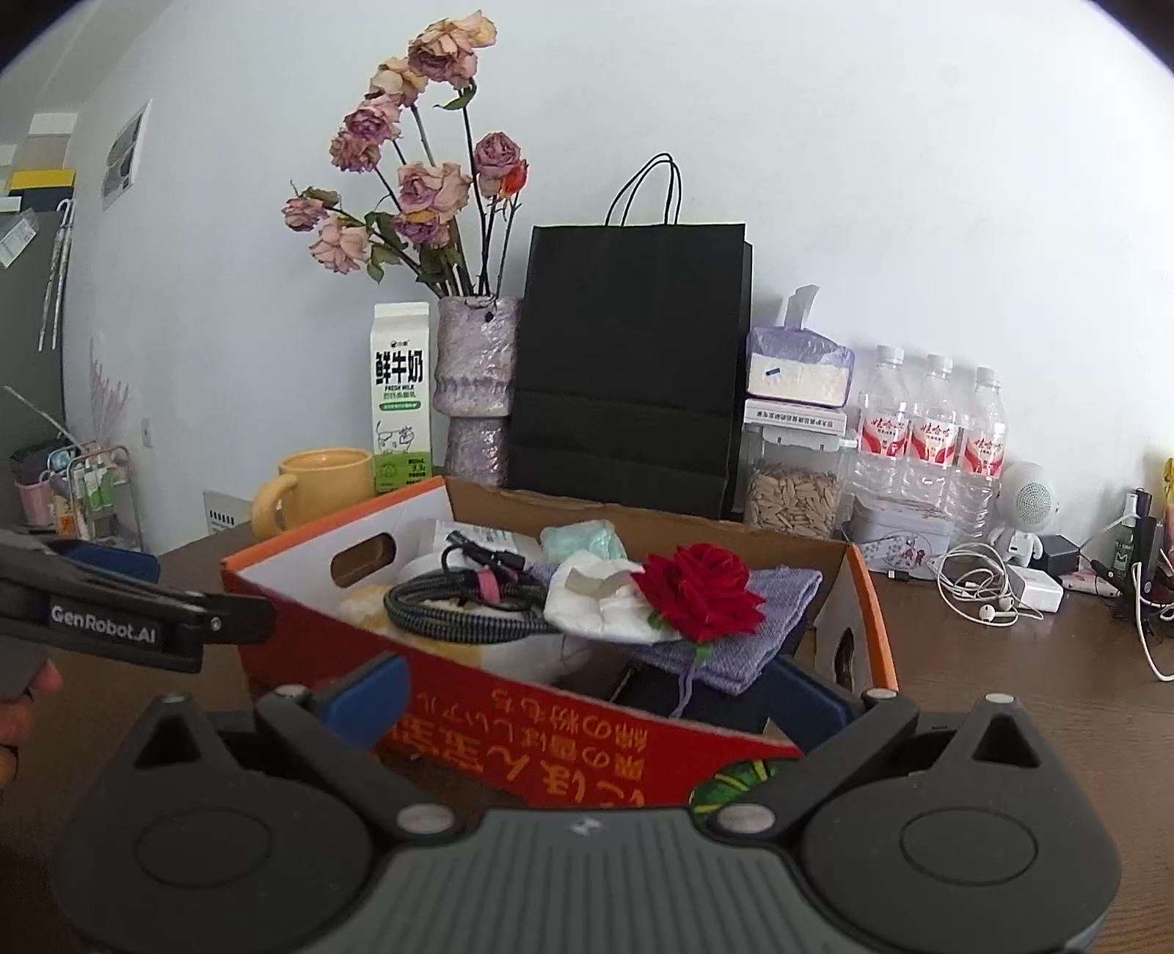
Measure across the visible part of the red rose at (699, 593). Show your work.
True size ≈ 4.6 cm
Endpoints: (649, 605), (747, 583)
Size in pixels = √((747 - 649)² + (605 - 583)²) = 100 px
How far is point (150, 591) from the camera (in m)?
0.138
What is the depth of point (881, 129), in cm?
45.4
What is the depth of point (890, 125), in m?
0.448
